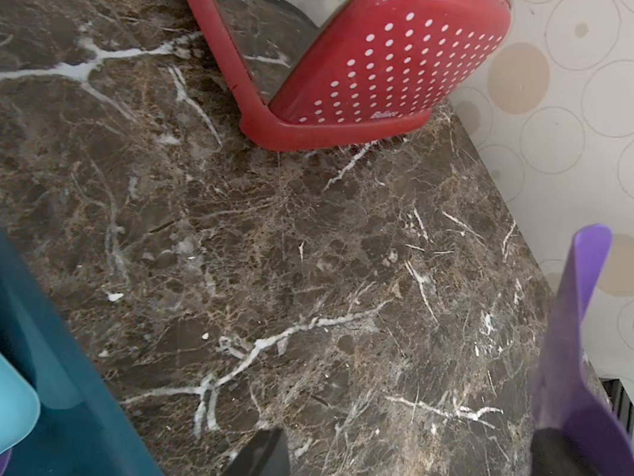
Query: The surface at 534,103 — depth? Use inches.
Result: 23.2
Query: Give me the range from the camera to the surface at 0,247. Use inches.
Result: 7.5
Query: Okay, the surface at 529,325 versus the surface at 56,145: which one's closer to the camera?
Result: surface at 56,145
